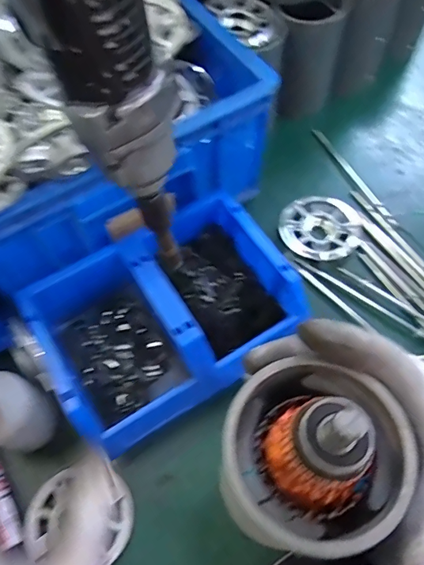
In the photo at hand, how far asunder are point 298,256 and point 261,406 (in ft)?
0.871

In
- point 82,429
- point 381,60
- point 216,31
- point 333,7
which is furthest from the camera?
point 381,60

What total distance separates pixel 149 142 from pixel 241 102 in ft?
0.721

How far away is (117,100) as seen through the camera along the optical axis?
0.154 metres

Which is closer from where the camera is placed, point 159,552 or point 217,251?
point 159,552

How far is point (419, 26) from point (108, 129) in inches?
22.62

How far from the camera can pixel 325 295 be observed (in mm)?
438

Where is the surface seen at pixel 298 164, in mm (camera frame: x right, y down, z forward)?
(106, -145, 543)

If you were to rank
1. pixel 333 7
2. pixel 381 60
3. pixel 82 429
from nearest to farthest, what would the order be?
1. pixel 82 429
2. pixel 333 7
3. pixel 381 60

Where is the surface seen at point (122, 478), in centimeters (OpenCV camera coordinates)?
(-7.4, 16.1, 36.4)

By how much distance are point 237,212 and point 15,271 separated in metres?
0.203

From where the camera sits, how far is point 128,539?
1.124ft

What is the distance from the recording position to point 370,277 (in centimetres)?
44.4

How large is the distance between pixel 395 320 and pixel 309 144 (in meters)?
0.245

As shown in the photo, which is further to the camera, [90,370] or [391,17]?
[391,17]

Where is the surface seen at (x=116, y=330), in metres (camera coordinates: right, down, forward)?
(-0.094, 0.047, 0.433)

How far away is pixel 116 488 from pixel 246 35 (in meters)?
0.449

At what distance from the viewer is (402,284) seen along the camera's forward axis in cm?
43.7

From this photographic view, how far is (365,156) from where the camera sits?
1.711 feet

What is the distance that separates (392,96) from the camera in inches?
22.55

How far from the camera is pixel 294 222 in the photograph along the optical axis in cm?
46.4

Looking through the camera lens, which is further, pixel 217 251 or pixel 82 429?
pixel 217 251

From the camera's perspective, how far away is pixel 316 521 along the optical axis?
19.1cm
